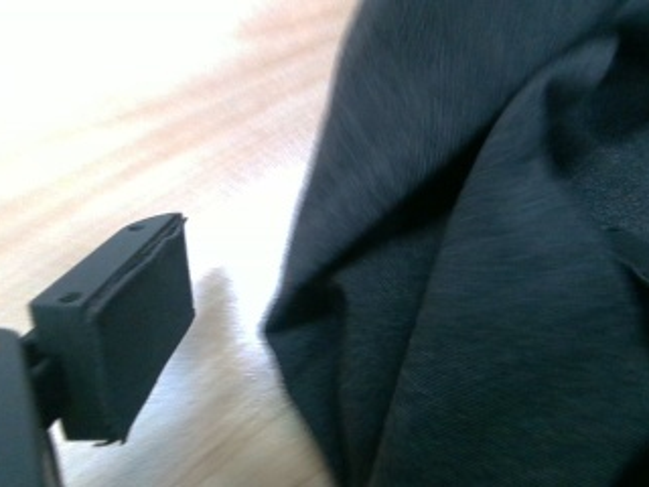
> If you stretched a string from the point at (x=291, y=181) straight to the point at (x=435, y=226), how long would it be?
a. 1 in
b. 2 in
b
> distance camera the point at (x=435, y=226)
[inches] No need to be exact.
4 in
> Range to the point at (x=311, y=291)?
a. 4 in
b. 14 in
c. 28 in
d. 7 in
a
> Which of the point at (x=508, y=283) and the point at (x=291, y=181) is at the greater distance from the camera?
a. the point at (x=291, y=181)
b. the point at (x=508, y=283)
a
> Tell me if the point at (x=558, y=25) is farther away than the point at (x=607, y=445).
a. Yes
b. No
a
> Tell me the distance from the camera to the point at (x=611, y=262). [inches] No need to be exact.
3 in
